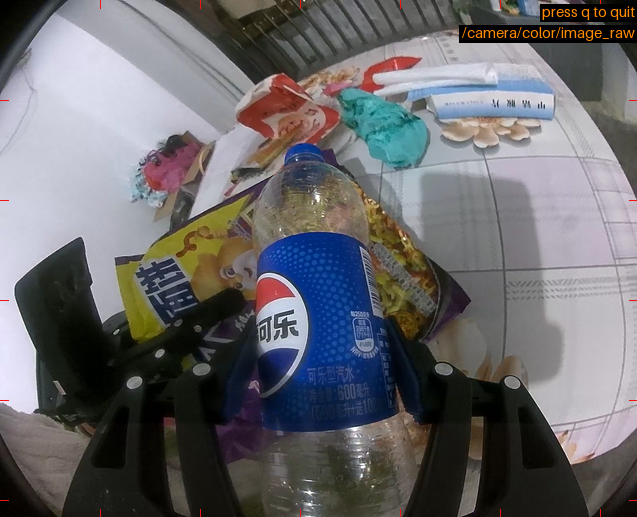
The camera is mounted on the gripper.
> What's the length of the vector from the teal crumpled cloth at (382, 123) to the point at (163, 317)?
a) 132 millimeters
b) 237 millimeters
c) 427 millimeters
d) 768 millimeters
b)
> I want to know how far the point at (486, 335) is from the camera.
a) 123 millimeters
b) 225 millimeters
a)
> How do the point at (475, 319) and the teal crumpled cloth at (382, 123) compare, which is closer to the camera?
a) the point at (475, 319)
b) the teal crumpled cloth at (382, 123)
a)
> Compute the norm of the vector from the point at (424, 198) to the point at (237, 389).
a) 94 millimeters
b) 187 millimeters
b)
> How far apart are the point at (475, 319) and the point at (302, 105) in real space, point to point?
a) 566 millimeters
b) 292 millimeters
b)
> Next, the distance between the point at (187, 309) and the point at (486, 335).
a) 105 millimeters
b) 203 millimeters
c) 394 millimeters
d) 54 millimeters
b)
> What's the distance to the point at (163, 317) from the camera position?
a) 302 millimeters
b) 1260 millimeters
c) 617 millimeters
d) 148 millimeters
d)
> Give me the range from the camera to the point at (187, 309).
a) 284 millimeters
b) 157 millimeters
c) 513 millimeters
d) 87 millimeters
b)
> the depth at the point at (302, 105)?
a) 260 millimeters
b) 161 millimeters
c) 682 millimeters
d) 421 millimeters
a)
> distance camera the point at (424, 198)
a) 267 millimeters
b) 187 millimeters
b)
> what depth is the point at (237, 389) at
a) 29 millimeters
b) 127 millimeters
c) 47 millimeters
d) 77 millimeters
d)
